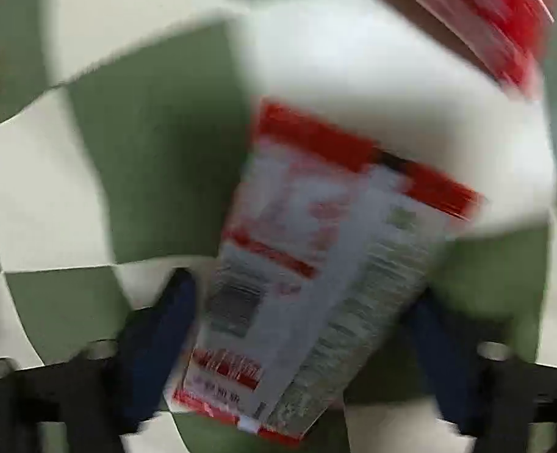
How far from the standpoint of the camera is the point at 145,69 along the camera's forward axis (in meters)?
0.101

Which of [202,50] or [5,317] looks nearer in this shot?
[202,50]

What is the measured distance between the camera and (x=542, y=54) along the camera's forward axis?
7.8 cm

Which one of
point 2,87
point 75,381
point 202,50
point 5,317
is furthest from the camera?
point 5,317

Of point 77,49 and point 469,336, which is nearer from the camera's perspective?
point 469,336

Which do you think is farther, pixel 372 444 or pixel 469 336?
pixel 372 444

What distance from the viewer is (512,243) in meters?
0.095

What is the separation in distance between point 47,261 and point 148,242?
0.058 metres

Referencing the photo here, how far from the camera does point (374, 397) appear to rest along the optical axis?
0.132 m

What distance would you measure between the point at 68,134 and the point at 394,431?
17.1 centimetres

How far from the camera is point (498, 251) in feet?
0.318

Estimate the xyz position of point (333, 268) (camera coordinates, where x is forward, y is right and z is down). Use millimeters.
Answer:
(105, 15, 12)

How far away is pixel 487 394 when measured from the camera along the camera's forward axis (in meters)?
0.063

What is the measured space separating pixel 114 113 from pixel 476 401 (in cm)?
12.4

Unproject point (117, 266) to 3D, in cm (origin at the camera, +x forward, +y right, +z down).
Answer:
(13.0, -5.9, 1.6)

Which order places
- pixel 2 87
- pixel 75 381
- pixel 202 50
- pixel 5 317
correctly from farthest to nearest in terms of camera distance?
pixel 5 317 → pixel 2 87 → pixel 202 50 → pixel 75 381

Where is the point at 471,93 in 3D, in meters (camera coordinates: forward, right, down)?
(0.085, 0.051, -0.034)

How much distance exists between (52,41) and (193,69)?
0.208 feet

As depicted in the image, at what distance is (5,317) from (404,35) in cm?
21.3

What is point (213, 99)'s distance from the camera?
0.101 m

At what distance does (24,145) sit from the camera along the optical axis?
12.6 cm

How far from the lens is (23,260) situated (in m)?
0.144

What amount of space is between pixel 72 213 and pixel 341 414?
0.130 meters
